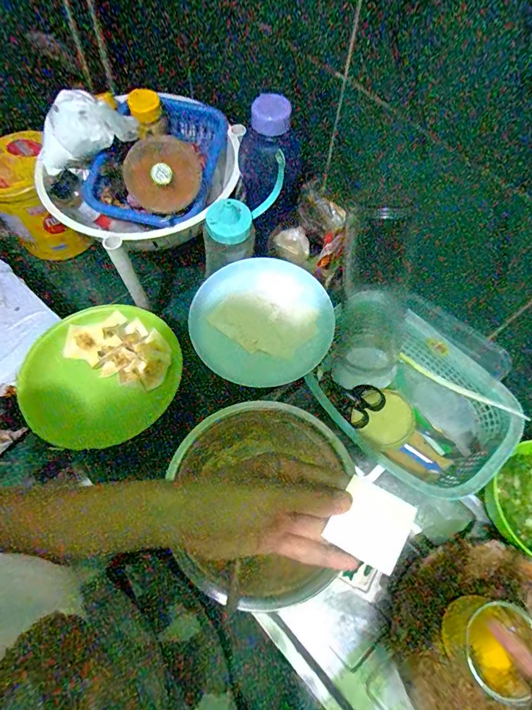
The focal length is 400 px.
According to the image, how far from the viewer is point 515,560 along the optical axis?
454mm

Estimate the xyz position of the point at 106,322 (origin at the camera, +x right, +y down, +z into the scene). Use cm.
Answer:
(-22.2, -4.6, 55.8)

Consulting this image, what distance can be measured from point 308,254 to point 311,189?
8.5cm

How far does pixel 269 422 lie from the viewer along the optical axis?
1.562 ft

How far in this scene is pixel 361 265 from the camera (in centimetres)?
53.5

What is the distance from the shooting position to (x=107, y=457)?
450mm

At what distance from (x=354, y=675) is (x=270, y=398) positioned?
0.341 metres

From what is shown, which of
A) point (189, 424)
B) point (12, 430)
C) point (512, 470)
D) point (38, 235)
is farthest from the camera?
point (38, 235)

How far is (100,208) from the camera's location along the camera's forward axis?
0.555 meters

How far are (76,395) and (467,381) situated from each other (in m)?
0.538

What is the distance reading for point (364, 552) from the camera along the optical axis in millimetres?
273

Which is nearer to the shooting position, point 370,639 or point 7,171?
point 370,639

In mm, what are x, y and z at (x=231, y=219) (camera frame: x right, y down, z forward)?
(-43, -168, 496)

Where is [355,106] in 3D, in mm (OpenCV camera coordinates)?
(102, -283, 456)

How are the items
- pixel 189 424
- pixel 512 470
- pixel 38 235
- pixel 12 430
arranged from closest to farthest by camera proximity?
pixel 189 424 → pixel 512 470 → pixel 12 430 → pixel 38 235

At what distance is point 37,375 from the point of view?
0.541 metres

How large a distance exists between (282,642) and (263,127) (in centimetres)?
60.6

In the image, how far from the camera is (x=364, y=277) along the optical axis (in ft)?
1.780

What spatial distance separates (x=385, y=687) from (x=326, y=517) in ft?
1.107

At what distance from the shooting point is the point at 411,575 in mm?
478

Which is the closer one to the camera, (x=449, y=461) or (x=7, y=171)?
(x=449, y=461)

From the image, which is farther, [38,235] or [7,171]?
[38,235]

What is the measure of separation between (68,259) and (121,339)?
35.1cm
